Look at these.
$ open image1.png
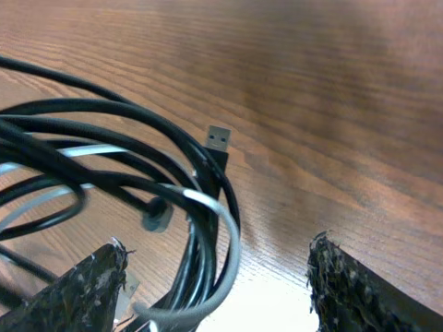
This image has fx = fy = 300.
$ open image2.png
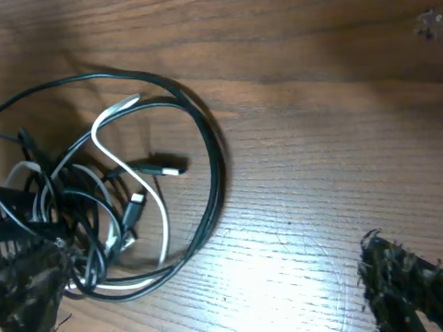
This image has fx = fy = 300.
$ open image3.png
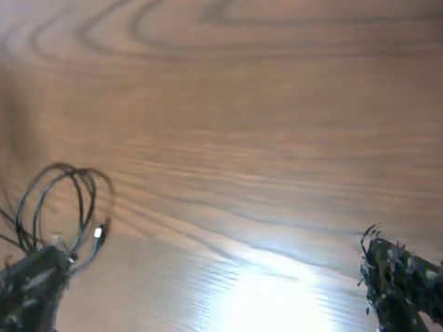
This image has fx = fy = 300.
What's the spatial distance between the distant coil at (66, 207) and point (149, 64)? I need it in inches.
approximately 8.9 in

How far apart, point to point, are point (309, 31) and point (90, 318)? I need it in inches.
approximately 16.5 in

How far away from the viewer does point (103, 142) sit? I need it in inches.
approximately 14.4 in

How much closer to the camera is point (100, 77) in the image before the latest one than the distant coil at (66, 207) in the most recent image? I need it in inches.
6.6 in

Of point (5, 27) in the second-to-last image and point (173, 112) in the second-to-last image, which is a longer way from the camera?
point (5, 27) in the second-to-last image

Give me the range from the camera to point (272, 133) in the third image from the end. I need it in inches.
approximately 10.0 in

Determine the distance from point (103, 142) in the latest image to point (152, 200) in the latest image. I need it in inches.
approximately 4.1 in

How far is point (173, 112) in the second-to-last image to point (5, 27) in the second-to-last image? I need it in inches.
approximately 7.9 in

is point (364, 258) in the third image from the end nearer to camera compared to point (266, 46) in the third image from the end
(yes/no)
yes

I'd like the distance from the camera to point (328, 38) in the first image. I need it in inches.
approximately 9.7 in

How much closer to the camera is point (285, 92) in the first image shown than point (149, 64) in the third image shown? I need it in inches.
3.1 in

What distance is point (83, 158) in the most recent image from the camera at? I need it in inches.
approximately 15.1 in

